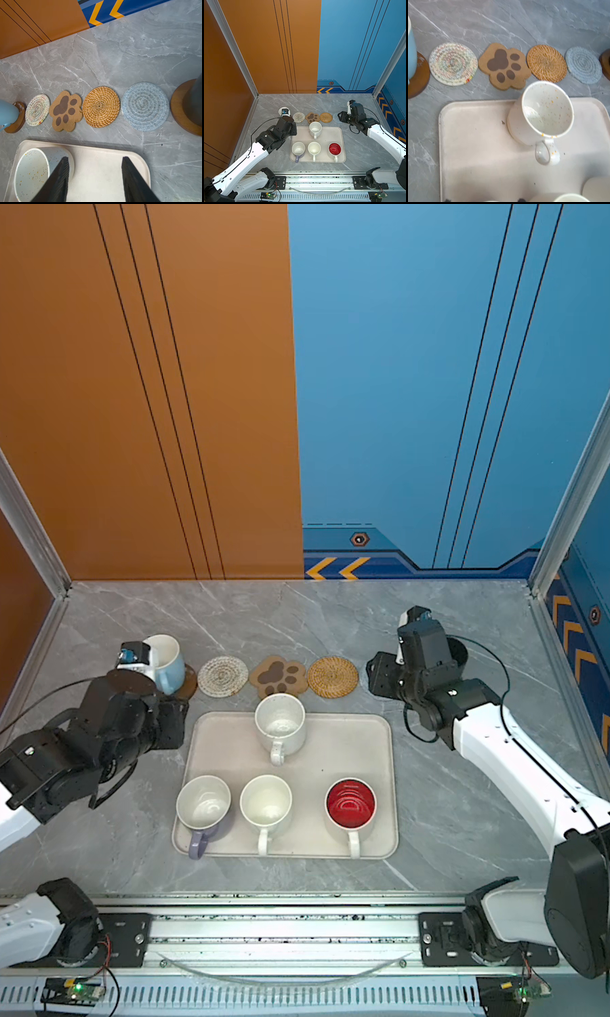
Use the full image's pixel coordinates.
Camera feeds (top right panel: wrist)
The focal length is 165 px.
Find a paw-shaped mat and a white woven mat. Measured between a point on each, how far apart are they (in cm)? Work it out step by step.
Paw-shaped mat: pixel (504, 66), depth ≈ 38.6 cm
White woven mat: pixel (453, 63), depth ≈ 36.4 cm
Difference across the image ≈ 11.4 cm
Depth difference = 38.6 - 36.4 = 2.2 cm
Straight-line distance = sqrt(difference across the image^2 + depth difference^2) = sqrt(11.4^2 + 2.2^2) = 11.6 cm
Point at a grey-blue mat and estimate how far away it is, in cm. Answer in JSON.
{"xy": [583, 64], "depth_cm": 43.5}
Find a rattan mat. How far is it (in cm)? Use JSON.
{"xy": [547, 63], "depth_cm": 41.6}
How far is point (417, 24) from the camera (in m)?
0.390
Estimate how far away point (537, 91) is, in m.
0.293
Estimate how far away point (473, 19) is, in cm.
42.7
